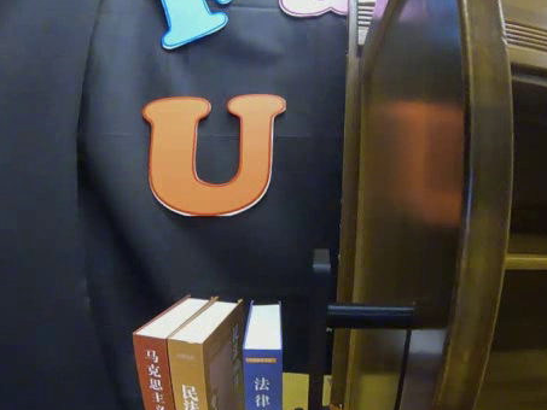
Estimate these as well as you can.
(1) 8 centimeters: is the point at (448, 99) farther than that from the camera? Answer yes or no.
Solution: Yes.
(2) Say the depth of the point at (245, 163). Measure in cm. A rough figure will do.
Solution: 77 centimeters.
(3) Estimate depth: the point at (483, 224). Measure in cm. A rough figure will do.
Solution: 10 centimeters.
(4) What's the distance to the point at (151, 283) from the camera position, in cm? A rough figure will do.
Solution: 78 centimeters.
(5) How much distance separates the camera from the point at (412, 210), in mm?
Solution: 161 millimeters.
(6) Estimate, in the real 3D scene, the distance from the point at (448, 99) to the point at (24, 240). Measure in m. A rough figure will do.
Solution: 0.71 meters.
